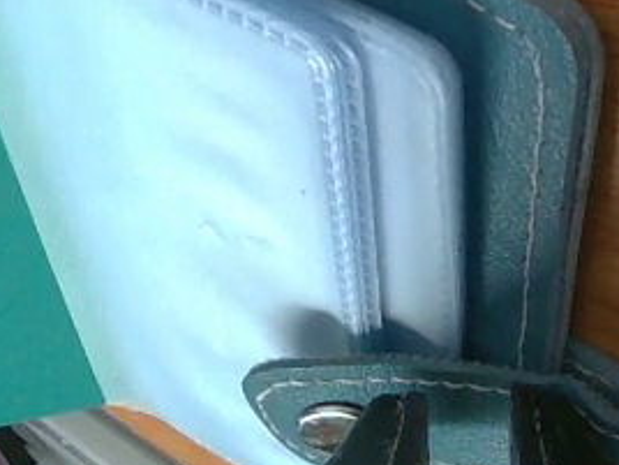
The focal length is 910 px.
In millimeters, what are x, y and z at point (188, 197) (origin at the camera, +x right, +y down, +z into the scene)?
(-13, -4, 102)

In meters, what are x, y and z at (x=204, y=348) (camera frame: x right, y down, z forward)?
(-0.013, 0.015, 0.127)

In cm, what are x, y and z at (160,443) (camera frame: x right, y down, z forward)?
(-3.8, 5.4, 25.6)

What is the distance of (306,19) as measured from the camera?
71 mm

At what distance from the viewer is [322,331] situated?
0.335 ft

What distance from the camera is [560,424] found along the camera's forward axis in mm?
83

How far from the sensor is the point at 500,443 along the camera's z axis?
0.319 feet

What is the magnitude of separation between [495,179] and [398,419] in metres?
0.025

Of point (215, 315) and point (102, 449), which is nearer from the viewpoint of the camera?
point (215, 315)

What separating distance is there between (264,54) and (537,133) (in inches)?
0.92

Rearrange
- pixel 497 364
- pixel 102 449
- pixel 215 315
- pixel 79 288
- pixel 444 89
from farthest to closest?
pixel 102 449
pixel 79 288
pixel 215 315
pixel 497 364
pixel 444 89

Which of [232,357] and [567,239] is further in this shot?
[232,357]

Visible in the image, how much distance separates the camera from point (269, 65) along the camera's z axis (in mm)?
76

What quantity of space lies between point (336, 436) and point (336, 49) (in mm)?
51

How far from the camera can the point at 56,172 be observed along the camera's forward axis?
4.67 inches

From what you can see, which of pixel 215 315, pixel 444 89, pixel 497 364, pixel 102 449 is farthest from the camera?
pixel 102 449

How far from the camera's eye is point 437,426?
0.100m

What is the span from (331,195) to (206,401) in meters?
0.064

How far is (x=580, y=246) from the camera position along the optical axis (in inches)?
3.16

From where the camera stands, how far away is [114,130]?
102 mm

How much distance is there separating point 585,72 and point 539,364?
0.035 m

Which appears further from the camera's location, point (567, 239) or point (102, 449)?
point (102, 449)
